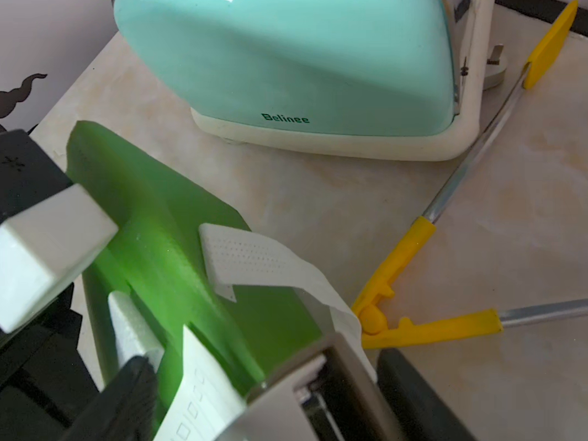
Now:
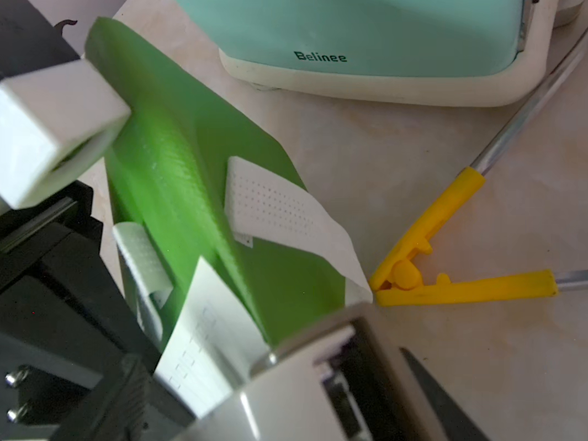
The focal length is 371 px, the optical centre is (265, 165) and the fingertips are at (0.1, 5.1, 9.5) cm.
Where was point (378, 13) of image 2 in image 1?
[334, 86]
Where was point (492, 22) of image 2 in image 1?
[430, 94]
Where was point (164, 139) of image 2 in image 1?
[145, 214]
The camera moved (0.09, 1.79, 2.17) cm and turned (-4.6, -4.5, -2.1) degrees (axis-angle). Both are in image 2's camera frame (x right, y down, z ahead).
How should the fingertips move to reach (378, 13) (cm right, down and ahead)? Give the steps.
Match in image 1: (334, 86)
Lens distortion: small, but non-square pixels can throw off triangulation
Depth ≈ 22.7 cm
Right of the camera ≈ 6.9 cm
Down from the camera ≈ -8.7 cm
Offset = (right, down, depth) − fingertips = (6.9, -8.7, 22.7) − (0.1, 5.1, 9.5) = (6.8, -13.8, 13.2) cm
Between the fingers? no
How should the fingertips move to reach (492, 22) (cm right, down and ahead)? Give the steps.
Match in image 1: (430, 94)
Lens distortion: small
Without the rotation = (430, 94) rotated by (4.6, 4.5, 2.1) degrees = (473, 66)
Disparity in y = 66 − 22 = 44 px
Pixels from centre = 66 − 165 = -99 px
Depth = (focal length × move down − pixels from centre × move ahead) / disparity = (371 × 1.79 − (-99) × 2.17) / 44 = (664.09 − (-214.83)) / 44 = 878.92 / 44 = 20.0 cm
Right of the camera ≈ 12.3 cm
Down from the camera ≈ -7.2 cm
Offset = (right, down, depth) − fingertips = (12.3, -7.2, 20.0) − (0.1, 5.1, 9.5) = (12.2, -12.3, 10.5) cm
Between the fingers? no
